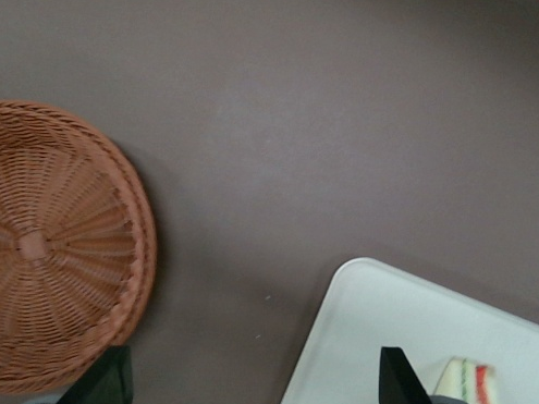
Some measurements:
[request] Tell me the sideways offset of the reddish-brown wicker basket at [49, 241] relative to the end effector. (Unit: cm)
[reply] Left 25.0 centimetres
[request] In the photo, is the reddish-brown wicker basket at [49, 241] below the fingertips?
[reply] No
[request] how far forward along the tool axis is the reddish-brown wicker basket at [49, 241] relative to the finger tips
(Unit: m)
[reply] Approx. 0.298 metres
